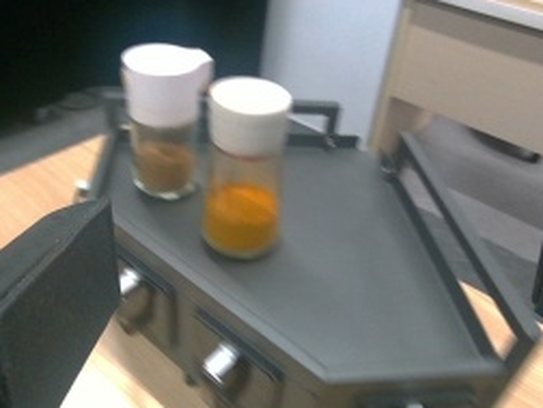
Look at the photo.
**Question:** What's the range from the camera to the surface at (x=210, y=309)?
Options: 181 mm | 323 mm
**Answer:** 323 mm

**Question:** Which of the two, the surface at (x=235, y=212) or the surface at (x=404, y=206), is further from the camera?
Options: the surface at (x=235, y=212) | the surface at (x=404, y=206)
**Answer:** the surface at (x=404, y=206)

**Question:** Depth reading at the surface at (x=149, y=206)?
Options: 261 mm | 671 mm | 419 mm | 163 mm
**Answer:** 419 mm

**Question:** Report the depth value at the surface at (x=505, y=162).
Options: 1112 mm | 2042 mm | 3750 mm
**Answer:** 2042 mm

**Question:** how far apart the surface at (x=149, y=206) and the surface at (x=235, y=212)
Options: 173 mm | 104 mm
**Answer:** 104 mm

